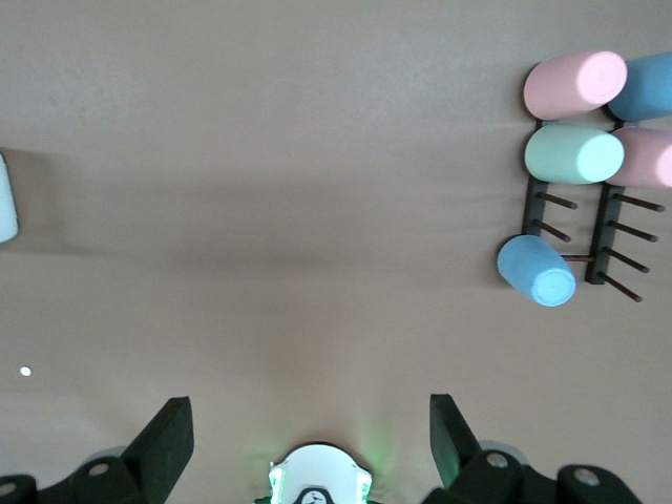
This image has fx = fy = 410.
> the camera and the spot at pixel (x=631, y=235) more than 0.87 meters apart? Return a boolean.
False
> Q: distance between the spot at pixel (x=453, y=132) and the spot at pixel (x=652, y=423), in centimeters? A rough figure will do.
62
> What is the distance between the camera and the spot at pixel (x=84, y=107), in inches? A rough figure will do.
23
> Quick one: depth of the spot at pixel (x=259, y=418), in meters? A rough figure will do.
0.74
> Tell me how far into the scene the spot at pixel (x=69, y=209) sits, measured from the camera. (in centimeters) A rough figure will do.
63
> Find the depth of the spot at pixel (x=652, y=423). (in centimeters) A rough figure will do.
71
